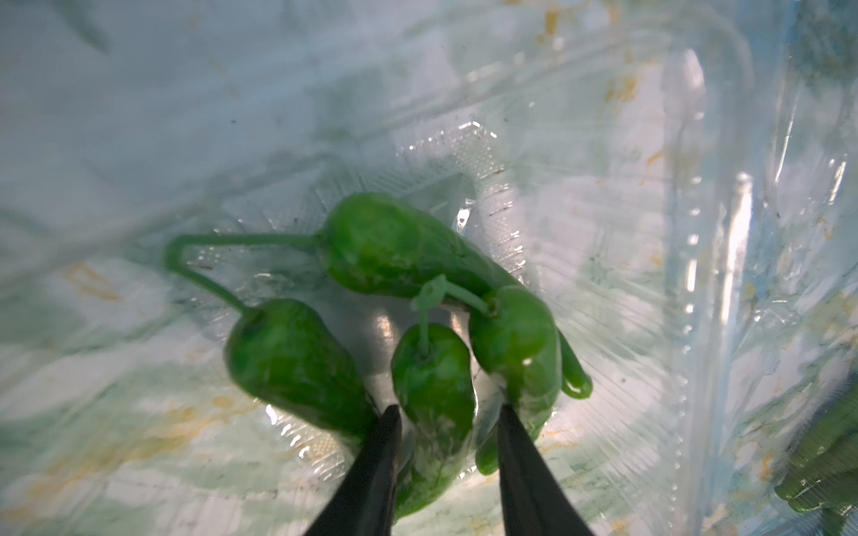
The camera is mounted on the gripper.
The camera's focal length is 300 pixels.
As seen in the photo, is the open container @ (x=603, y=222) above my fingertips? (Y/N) Y.
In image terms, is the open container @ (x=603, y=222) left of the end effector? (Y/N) N
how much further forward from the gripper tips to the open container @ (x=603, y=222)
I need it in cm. The open container @ (x=603, y=222): 4.6 cm.
